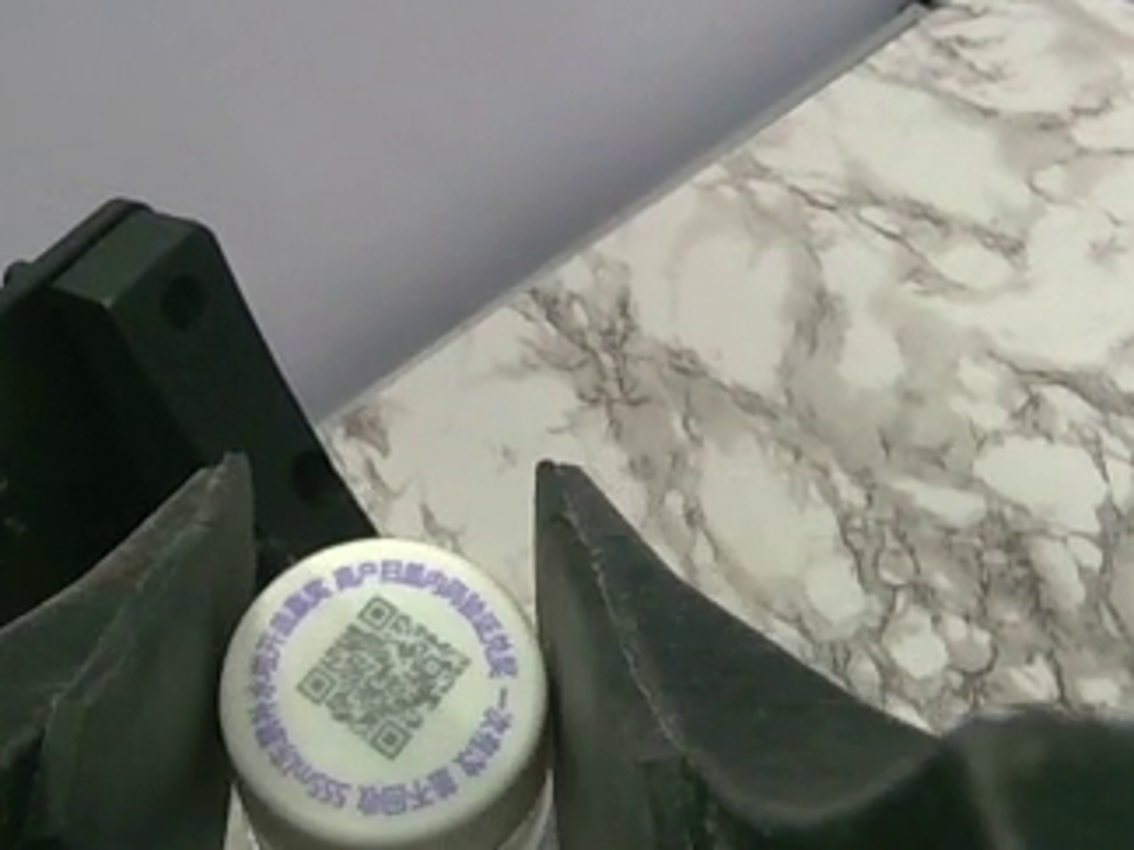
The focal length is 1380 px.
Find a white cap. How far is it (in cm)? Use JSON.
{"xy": [379, 676], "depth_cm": 11.9}
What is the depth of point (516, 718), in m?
0.117
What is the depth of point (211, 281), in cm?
19.1
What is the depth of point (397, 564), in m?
0.124
